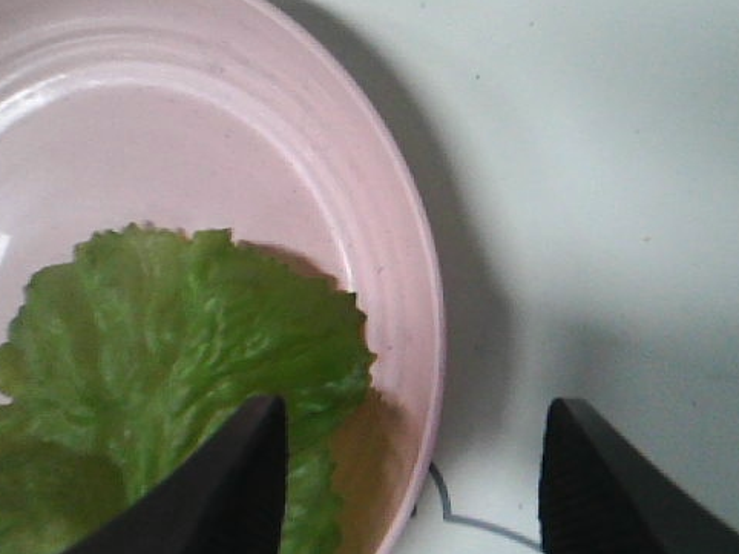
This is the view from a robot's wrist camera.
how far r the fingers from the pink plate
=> approx. 159 mm
